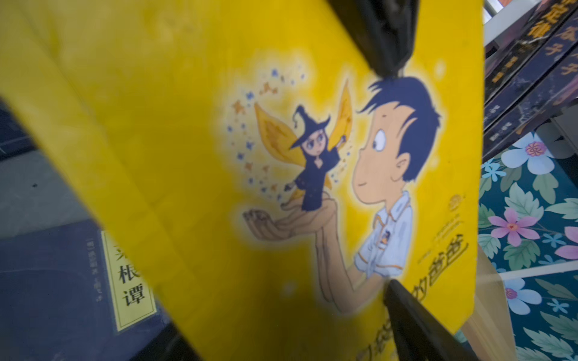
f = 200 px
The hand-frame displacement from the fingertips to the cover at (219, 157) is 2.0cm left, 6.9cm up and 1.6cm back.
